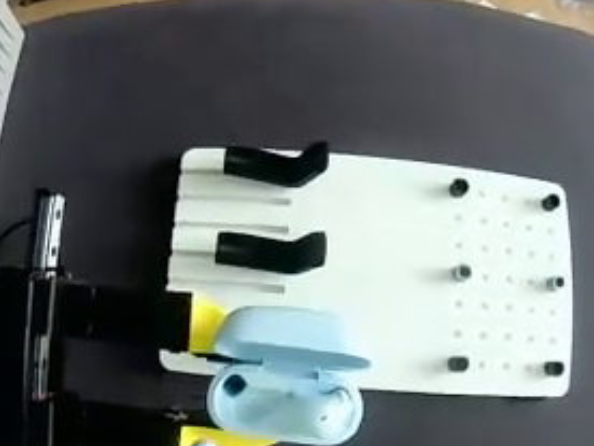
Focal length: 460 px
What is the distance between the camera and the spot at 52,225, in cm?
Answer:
Somewhere near 15.7 centimetres.
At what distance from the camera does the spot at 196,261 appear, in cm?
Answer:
That's 30.0 centimetres.
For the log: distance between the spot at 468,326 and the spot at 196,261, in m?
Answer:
Around 0.189 metres.
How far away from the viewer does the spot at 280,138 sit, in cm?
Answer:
The depth is 33.4 centimetres.
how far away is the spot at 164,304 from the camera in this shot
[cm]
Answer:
It's roughly 14.7 centimetres from the lens.
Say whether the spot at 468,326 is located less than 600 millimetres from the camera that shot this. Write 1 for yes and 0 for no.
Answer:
1
